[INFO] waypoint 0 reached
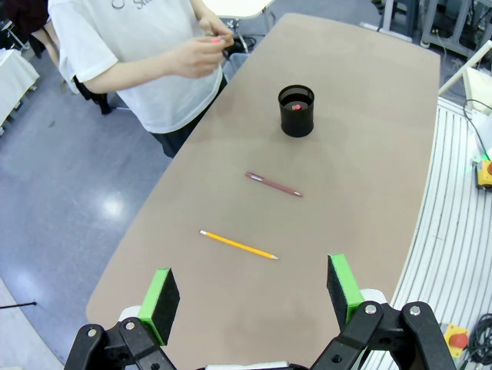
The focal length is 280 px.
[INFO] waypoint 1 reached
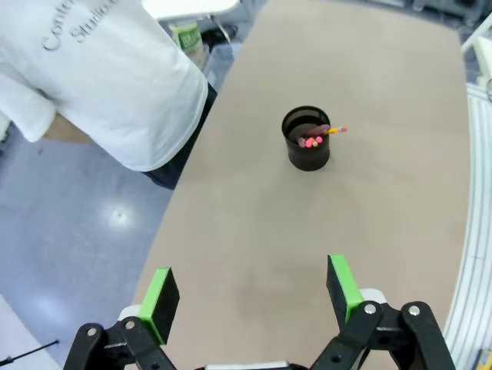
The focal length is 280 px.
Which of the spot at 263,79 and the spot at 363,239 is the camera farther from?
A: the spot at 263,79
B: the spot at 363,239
A
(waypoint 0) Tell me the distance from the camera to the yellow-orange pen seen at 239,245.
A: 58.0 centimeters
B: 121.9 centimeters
A
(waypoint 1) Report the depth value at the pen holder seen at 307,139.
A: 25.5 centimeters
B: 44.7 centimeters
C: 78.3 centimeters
B
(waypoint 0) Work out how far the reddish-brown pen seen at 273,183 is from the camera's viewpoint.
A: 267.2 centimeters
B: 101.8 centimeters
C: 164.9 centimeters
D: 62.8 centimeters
D
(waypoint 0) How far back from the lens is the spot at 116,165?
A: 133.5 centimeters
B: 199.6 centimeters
B
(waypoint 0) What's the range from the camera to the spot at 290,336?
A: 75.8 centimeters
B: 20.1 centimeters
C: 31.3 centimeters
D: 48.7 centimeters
D
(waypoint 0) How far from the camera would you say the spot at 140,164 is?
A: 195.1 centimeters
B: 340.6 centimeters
A
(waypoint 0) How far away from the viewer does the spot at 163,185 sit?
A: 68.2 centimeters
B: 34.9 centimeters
A
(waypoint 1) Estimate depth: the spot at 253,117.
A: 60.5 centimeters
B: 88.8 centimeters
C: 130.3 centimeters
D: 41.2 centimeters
A
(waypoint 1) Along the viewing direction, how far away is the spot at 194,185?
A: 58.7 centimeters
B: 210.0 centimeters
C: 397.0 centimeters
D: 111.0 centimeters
A
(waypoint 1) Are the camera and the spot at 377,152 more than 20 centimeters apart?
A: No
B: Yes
B
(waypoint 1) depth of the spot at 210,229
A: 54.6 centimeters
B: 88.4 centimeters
A
